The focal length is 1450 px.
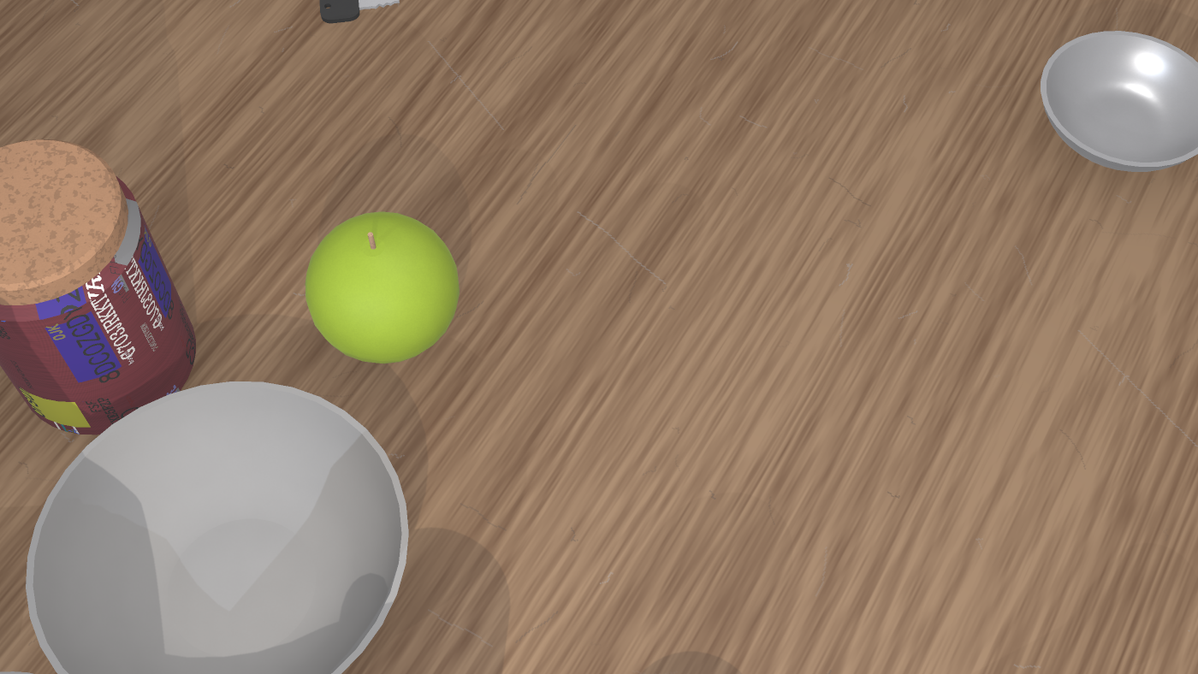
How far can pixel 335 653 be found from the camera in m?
0.62

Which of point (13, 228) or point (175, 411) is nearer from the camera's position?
point (13, 228)

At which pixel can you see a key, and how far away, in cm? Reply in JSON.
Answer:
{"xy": [348, 8], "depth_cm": 84.5}

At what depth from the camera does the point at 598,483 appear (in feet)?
2.25

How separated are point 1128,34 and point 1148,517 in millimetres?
281

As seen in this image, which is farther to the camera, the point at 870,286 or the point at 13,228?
the point at 870,286

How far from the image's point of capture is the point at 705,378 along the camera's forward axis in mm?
717

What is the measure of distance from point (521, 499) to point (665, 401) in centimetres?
8.7

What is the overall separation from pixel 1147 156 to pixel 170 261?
1.710 ft

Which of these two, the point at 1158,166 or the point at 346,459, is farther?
the point at 1158,166

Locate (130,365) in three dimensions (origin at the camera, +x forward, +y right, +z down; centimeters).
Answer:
(66.2, -21.3, 1.3)

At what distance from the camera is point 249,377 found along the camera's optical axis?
71.8 centimetres

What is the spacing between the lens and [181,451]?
668 mm

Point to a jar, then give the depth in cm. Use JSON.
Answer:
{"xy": [83, 292], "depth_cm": 61.2}

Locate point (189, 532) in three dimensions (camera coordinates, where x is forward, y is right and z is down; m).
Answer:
(0.669, -0.188, 0.090)

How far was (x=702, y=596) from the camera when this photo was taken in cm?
65.7

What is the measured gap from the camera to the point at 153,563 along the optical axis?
2.166ft

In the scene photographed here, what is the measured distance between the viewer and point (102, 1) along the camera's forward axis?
0.85 meters

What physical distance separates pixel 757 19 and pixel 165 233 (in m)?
0.35
